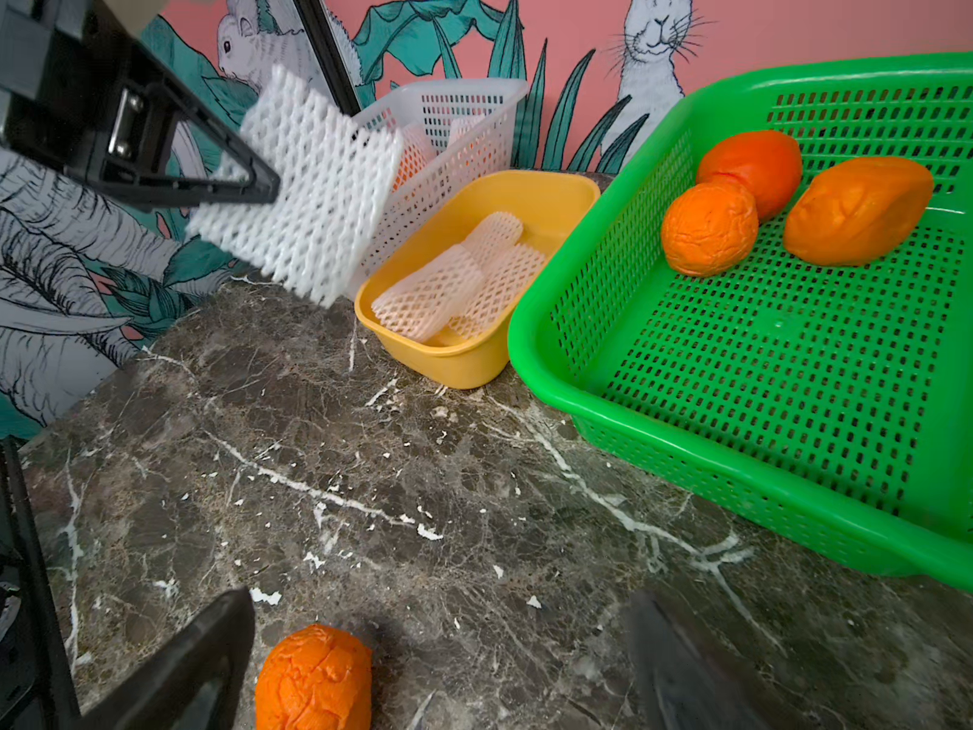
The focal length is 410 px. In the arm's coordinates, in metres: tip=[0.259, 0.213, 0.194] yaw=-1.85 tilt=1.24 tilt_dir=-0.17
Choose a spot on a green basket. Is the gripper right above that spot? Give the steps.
Green basket: pixel (817, 393)
Where the gripper would land: (534, 718)
Gap right in the picture ≈ 0.213 m
Gap up in the picture ≈ 0.156 m
Picture right, in the arm's axes = (cos(yaw), sin(yaw)) = (cos(-1.85), sin(-1.85)) = (-0.276, -0.961)
Picture up, in the arm's axes = (-sin(yaw), cos(yaw)) = (0.961, -0.276)
Move = gap right · picture right + gap up · picture up = 0.213 · (-0.276, -0.961) + 0.156 · (0.961, -0.276) = (0.091, -0.248) m
New position = tip + move = (0.259, 0.213) + (0.091, -0.248) = (0.350, -0.035) m
Length of the move = √(0.091² + (-0.248)²) = 0.264 m
Lined up (within 0.02 m)? 0.264 ≥ 0.02, so no
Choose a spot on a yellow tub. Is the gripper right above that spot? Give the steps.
Yellow tub: pixel (550, 201)
Where the gripper would land: (534, 718)
Gap right in the picture ≈ 0.085 m
Gap up in the picture ≈ 0.408 m
Picture right, in the arm's axes = (cos(yaw), sin(yaw)) = (cos(-1.85), sin(-1.85)) = (-0.276, -0.961)
Picture up, in the arm's axes = (-sin(yaw), cos(yaw)) = (0.961, -0.276)
Move = gap right · picture right + gap up · picture up = 0.085 · (-0.276, -0.961) + 0.408 · (0.961, -0.276) = (0.369, -0.194) m
New position = tip + move = (0.259, 0.213) + (0.369, -0.194) = (0.628, 0.019) m
Length of the move = √(0.369² + (-0.194)²) = 0.417 m
Lined up (within 0.02 m)? 0.417 ≥ 0.02, so no
